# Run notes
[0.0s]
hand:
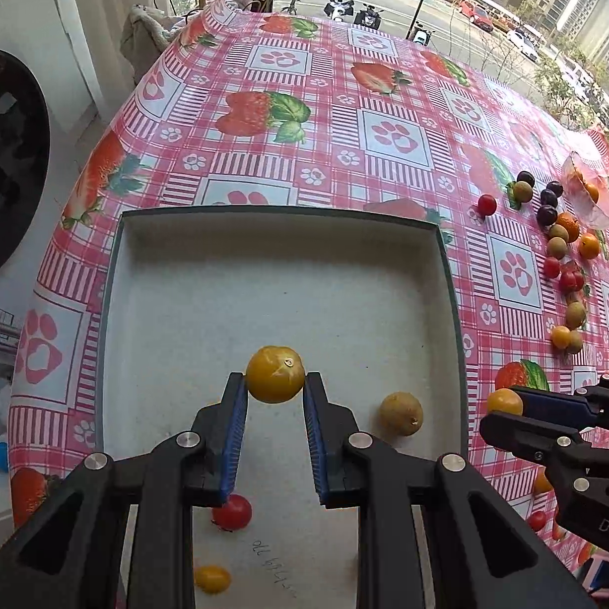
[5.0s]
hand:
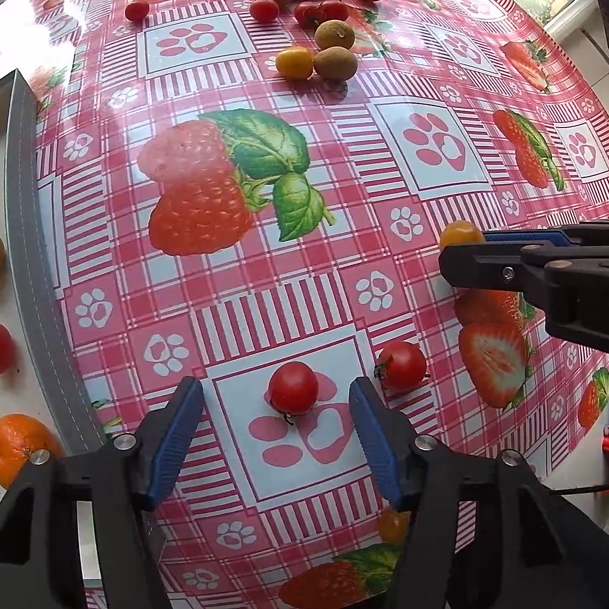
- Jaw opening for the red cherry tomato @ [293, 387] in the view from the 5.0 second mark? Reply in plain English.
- Looks like 22mm.
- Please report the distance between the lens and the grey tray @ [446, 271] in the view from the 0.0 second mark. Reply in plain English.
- 183mm from the camera.
